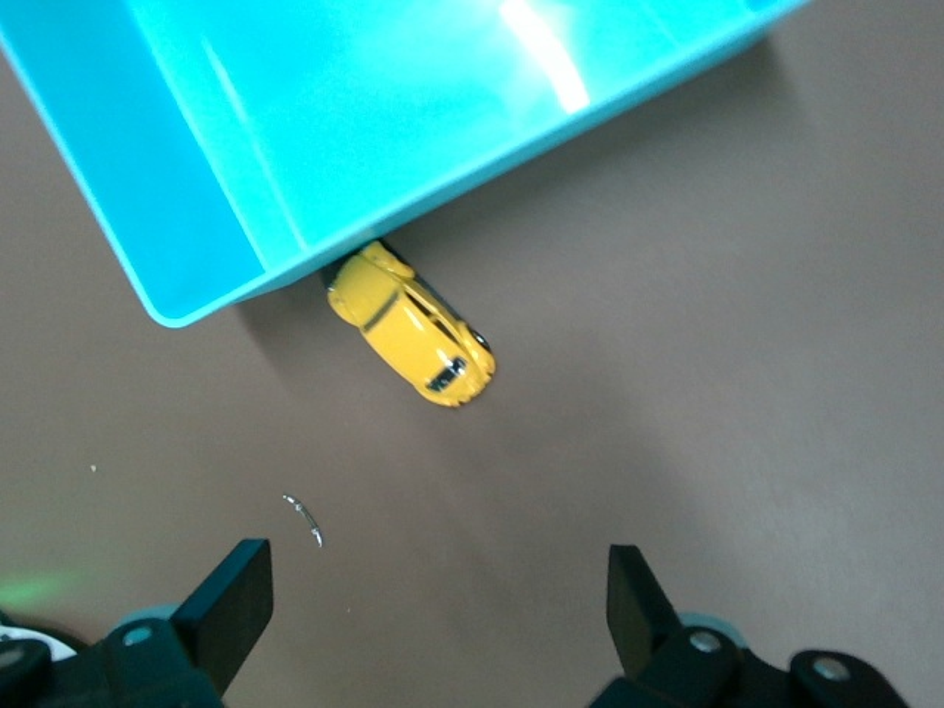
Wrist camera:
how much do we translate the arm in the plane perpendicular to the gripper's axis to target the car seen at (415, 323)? left by 2.4 cm; up by 6.9 cm
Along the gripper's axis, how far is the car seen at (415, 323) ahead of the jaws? 15.6 cm
